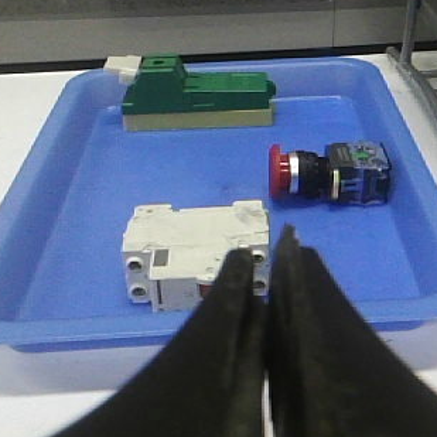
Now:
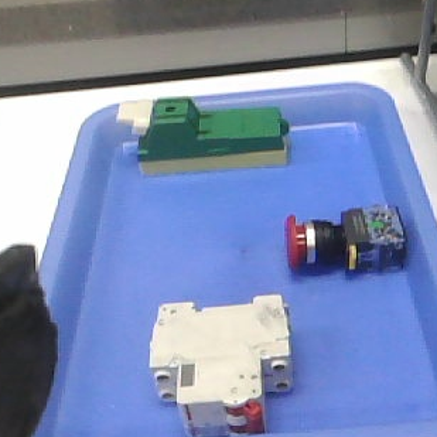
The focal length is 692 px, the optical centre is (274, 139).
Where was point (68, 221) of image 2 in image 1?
[47, 150]
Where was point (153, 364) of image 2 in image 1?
[125, 249]
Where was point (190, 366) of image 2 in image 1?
[164, 251]
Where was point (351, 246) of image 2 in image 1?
[334, 171]
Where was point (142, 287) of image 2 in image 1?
[118, 214]
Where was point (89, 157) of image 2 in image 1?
[73, 106]
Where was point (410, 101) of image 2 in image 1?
[396, 83]
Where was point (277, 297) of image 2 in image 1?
[258, 202]
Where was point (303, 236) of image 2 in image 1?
[286, 164]
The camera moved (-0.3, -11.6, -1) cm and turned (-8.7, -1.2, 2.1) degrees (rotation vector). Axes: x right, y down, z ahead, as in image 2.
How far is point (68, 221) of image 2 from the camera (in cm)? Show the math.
Match in image 1: (47, 150)
Lens distortion: small
Corrected for the turn = (47, 150) rotated by (8.7, 1.2, -2.1) degrees = (60, 53)
Shift in y = 53 - 221 = -168 px
Pixels from centre = 53 - 139 = -86 px
Depth = (focal length * move down - pixels from centre * move ahead) / shift = (692 * (-11.6) - (-86) * (-1)) / (-168) = (-8027.2 - 86) / (-168) = -8113.2 / (-168) = 48.3 cm
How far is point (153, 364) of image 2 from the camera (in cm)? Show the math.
Match in image 1: (125, 249)
Lens distortion: small
Corrected for the turn = (125, 249) rotated by (8.7, 1.2, -2.1) degrees = (144, 148)
Shift in y = 148 - 364 = -216 px
Pixels from centre = 148 - 139 = 9 px
Depth = (focal length * move down - pixels from centre * move ahead) / shift = (692 * (-11.6) - 9 * (-1)) / (-216) = (-8027.2 - (-9)) / (-216) = -8018.2 / (-216) = 37.1 cm
